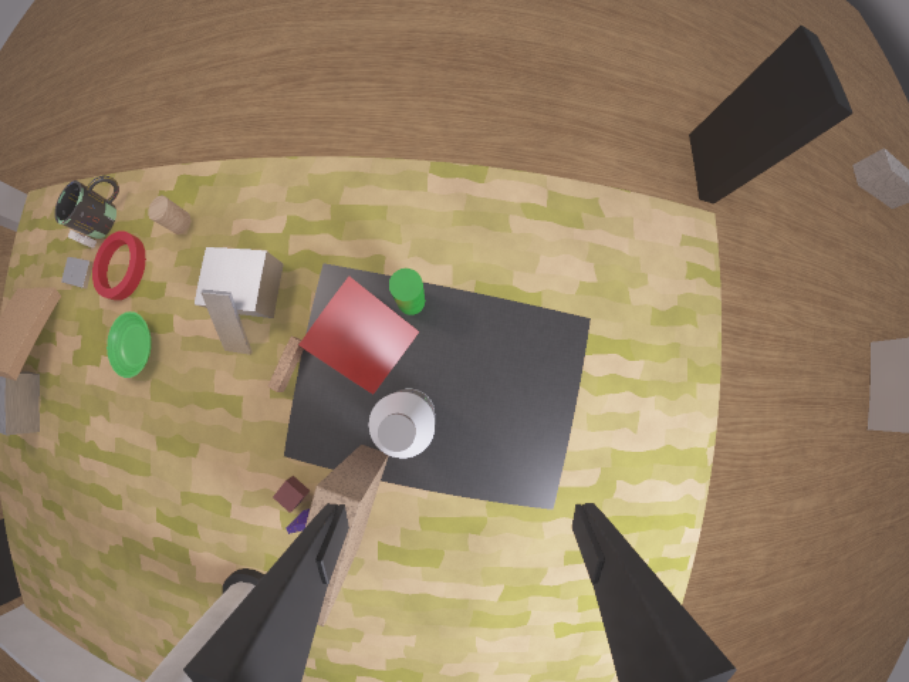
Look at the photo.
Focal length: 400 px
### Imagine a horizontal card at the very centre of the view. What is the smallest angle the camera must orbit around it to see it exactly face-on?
Roughly 6 degrees

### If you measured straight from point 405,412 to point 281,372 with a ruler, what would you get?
Roughly 20 centimeters

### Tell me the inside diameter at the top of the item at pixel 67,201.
Roughly 6 centimeters

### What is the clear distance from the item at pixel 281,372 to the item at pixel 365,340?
Roughly 1 centimeter

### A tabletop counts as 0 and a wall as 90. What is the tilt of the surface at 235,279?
Roughly 0 degrees

